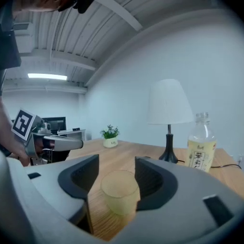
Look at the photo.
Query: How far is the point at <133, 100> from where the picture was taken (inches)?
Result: It's about 42.5 inches away.
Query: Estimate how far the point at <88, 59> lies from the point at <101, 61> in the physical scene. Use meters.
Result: Roughly 0.412 meters in a straight line.
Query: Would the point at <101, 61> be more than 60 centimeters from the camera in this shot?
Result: yes
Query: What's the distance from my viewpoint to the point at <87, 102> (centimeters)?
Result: Depth: 234.2 centimeters.
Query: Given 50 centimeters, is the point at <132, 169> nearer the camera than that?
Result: yes
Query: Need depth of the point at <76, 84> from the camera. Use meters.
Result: It's about 2.410 meters away.
